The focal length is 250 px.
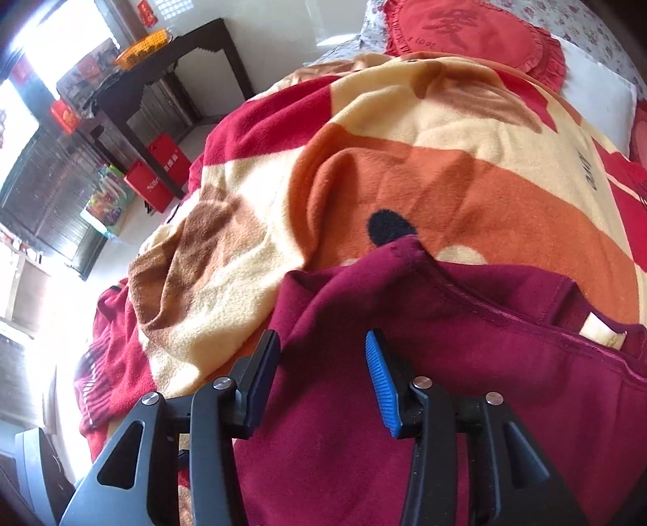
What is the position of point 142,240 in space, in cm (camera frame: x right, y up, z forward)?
(-106.1, 18.3, 116.8)

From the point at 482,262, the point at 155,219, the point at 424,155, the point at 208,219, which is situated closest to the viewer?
the point at 482,262

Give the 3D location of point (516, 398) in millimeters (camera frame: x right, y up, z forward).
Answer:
(98, -65, 86)

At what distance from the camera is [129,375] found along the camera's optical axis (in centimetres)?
15.3

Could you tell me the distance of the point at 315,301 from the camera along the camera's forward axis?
0.12 m

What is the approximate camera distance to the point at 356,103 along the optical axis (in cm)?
16.7

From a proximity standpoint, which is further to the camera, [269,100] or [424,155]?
[269,100]

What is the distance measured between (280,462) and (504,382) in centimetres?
12.2

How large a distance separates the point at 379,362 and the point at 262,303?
8.9cm

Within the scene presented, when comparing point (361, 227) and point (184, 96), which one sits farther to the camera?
point (184, 96)

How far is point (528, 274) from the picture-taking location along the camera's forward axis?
0.10m

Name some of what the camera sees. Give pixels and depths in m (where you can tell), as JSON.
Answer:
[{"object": "red round cushion", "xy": [473, 37]}, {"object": "garment", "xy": [444, 363], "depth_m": 0.107}, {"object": "pale label", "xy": [603, 331]}, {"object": "dark wooden table", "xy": [161, 68]}]

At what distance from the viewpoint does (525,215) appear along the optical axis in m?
0.12

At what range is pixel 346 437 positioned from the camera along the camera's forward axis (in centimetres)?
10.3

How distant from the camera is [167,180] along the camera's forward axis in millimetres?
1058

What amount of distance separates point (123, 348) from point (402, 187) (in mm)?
276

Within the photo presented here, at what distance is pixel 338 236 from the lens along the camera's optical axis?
0.17 metres

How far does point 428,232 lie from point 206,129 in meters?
2.07
